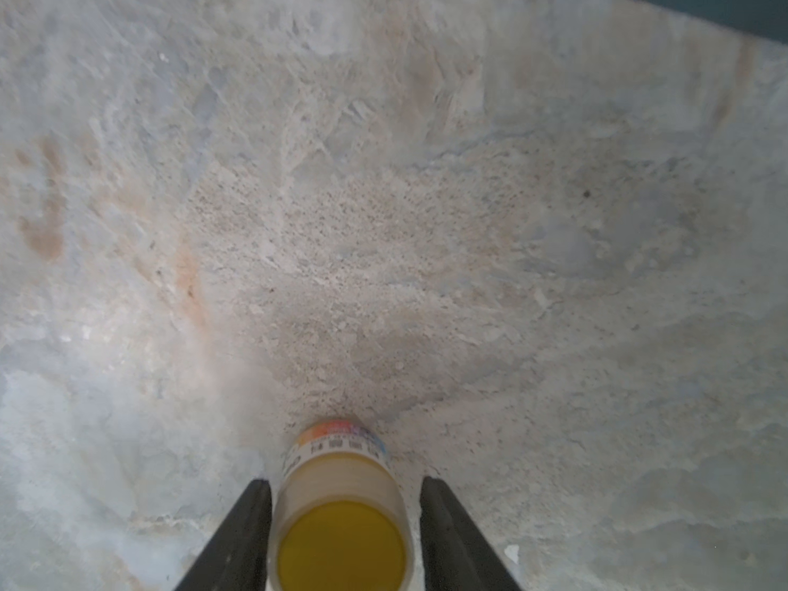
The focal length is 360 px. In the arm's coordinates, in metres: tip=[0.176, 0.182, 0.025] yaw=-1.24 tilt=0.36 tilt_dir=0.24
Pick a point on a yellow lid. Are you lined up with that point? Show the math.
Yellow lid: at (341, 511)
Spot straight below the gripper: (348, 492)
Gap right in the image: about -0.003 m
Gap up in the image: about 0.007 m (measured parallel to the ground, though from here the point appears below the landing spot)
Image right, in the arm's axes = (cos(yaw), sin(yaw)) = (cos(-1.24), sin(-1.24)) = (0.325, -0.946)
Image up, in the arm's axes = (-sin(yaw), cos(yaw)) = (0.946, 0.325)
Move = gap right * image right + gap up * image up = -0.003 * (0.325, -0.946) + 0.007 * (0.946, 0.325) = (0.006, 0.005) m
New position = tip + move = (0.176, 0.182) + (0.006, 0.005) = (0.182, 0.187) m
Distance to move = sqrt(0.006^2 + 0.005^2) = 0.008 m
Lined up (within 0.02 m)? 0.008 < 0.02, so yes
